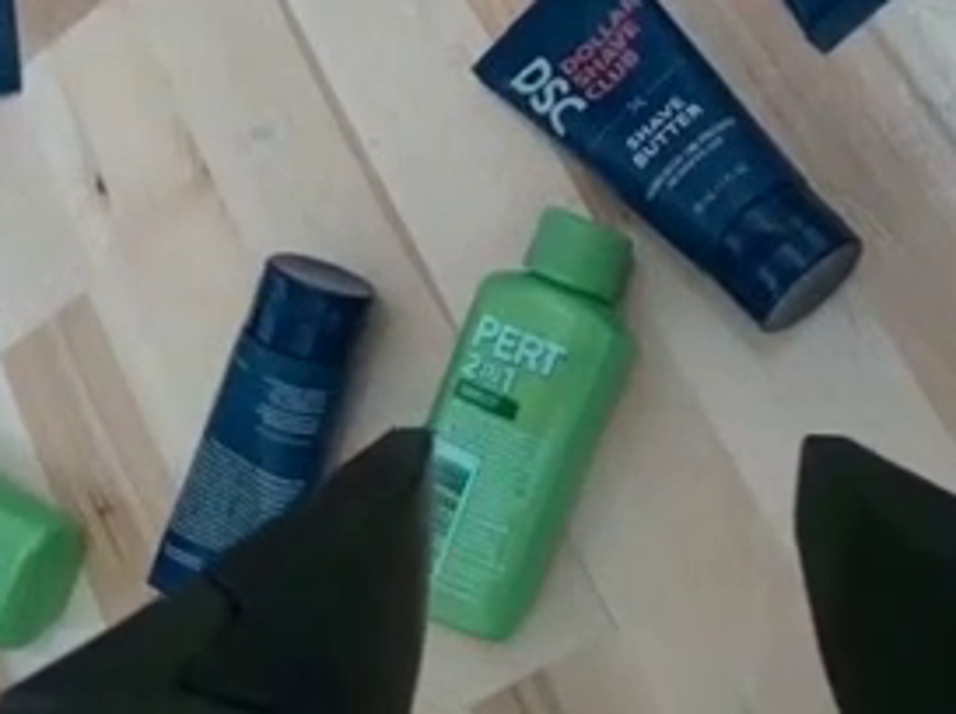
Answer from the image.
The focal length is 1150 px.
Q: If a wiper moved rightward across the whole photo, which would it pass later, the green bottle @ (516, 428) or the navy tube @ (667, 180)?
A: the navy tube
Q: Sweeping the gripper from the image's right edge toward its left edge, which object does it meet first, the navy tube @ (667, 180) or the green bottle @ (516, 428)?
A: the navy tube
